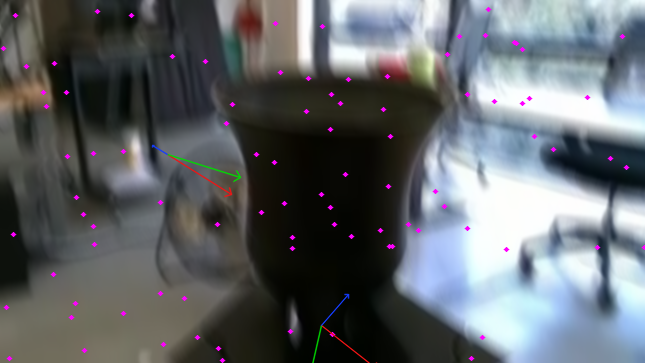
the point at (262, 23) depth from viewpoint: 5.3 metres
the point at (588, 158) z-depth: 2.5 metres
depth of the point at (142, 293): 2.4 metres
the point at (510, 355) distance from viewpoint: 2.1 metres
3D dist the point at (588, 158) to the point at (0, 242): 2.5 metres
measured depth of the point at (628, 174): 2.4 metres
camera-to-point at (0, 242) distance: 2.2 metres
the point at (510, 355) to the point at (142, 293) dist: 1.5 metres
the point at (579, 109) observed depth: 2.3 metres
